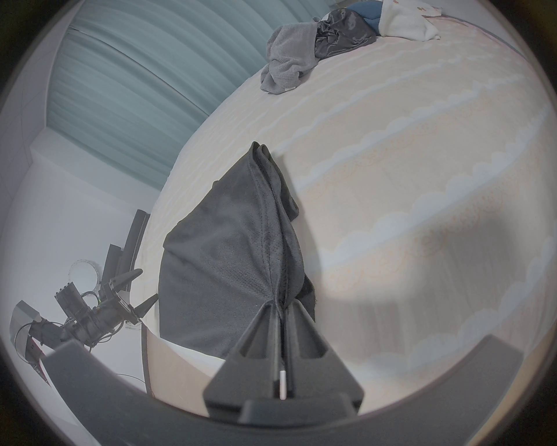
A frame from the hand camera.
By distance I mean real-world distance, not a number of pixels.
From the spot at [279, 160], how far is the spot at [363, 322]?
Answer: 18 cm
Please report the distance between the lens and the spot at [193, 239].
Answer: 20 cm
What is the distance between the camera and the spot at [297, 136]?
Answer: 17 cm
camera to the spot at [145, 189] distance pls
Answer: 191 cm
